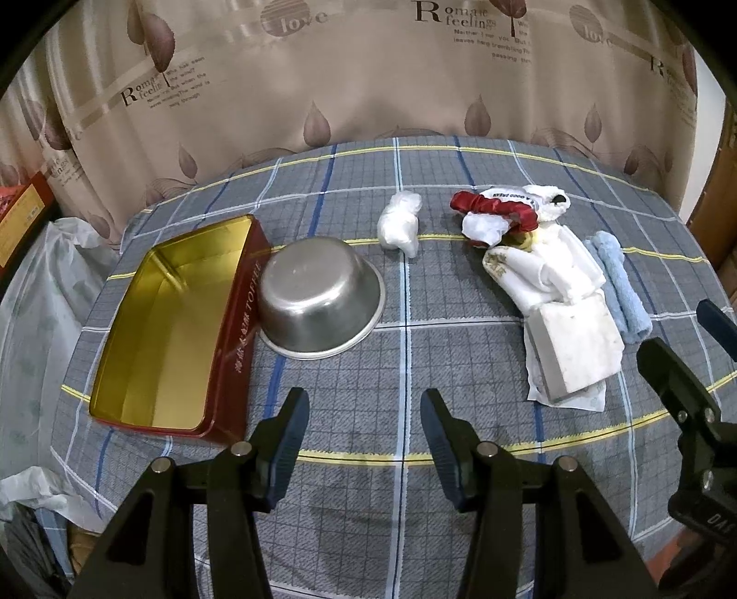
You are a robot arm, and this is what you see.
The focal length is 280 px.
1. How far back from the lens is the steel bowl? Report lengths in millimetres.
It's about 217 millimetres away.
2. Does a 49 millimetres opening suffice to grasp the steel bowl across its width?
No
3. how far away is the steel bowl at (x=321, y=296) from the white foam block at (x=576, y=340)
Report lengths in millimetres.
About 198 millimetres.
